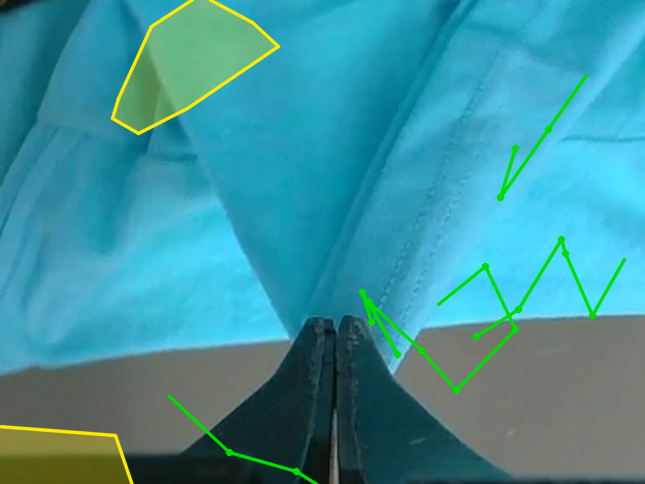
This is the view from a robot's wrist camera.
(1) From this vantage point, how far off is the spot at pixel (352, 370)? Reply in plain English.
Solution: Approximately 111 mm.
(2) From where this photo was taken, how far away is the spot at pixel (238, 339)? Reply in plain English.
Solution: Depth: 220 mm.
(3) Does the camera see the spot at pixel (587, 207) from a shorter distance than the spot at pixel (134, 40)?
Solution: No
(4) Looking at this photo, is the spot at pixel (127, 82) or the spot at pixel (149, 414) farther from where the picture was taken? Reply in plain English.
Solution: It would be the spot at pixel (149, 414).
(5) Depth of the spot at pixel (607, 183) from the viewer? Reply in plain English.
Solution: It's 228 mm away.
